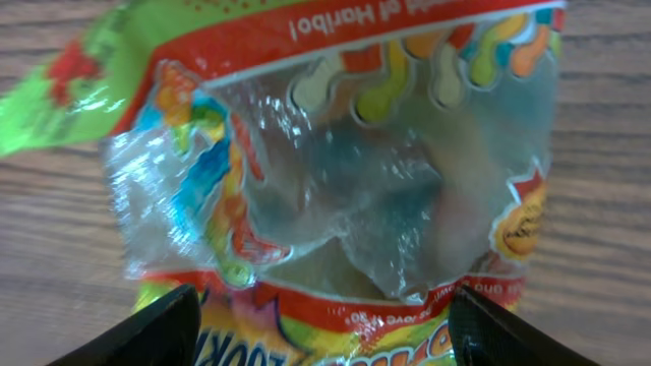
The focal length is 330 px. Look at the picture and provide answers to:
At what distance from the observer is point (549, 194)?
4.13 inches

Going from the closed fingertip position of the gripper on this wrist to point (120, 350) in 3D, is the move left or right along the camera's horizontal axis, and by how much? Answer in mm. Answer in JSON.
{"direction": "left", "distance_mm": 37}

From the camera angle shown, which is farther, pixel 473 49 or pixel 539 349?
pixel 473 49

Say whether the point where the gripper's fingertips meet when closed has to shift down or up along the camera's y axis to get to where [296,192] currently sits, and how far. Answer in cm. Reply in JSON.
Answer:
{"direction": "up", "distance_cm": 3.2}

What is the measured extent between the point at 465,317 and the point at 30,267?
0.586 ft

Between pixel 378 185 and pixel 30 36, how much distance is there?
0.382 feet

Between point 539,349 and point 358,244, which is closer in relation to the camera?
point 539,349

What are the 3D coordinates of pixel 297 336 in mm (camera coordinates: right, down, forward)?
(-8, 50, 106)

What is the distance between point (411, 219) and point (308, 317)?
4.5 cm

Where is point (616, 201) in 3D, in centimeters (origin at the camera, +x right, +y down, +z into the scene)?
(9.3, 0.6, 10.3)

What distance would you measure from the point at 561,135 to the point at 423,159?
4.5 centimetres

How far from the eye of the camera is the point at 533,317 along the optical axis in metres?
0.127

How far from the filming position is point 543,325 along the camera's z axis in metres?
0.128

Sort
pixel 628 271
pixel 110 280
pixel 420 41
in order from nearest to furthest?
pixel 420 41, pixel 628 271, pixel 110 280

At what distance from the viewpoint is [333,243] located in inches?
3.78

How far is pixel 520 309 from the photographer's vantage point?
0.126m

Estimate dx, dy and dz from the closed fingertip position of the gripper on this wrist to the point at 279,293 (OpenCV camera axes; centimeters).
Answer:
(-1.3, 0.0, 0.8)

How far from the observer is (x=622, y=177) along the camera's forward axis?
0.100 meters

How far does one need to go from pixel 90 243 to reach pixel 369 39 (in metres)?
0.136

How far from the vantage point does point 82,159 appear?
4.66 inches

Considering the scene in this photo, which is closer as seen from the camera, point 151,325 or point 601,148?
point 151,325

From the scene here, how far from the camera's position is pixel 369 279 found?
98 millimetres

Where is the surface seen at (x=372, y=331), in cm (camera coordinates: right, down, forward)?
(1.6, 4.7, 10.3)

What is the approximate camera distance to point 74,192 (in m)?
0.125

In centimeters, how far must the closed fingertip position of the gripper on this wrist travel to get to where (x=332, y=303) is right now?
0.7

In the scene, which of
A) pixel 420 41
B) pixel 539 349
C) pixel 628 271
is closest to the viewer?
pixel 539 349

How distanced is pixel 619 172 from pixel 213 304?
0.437ft
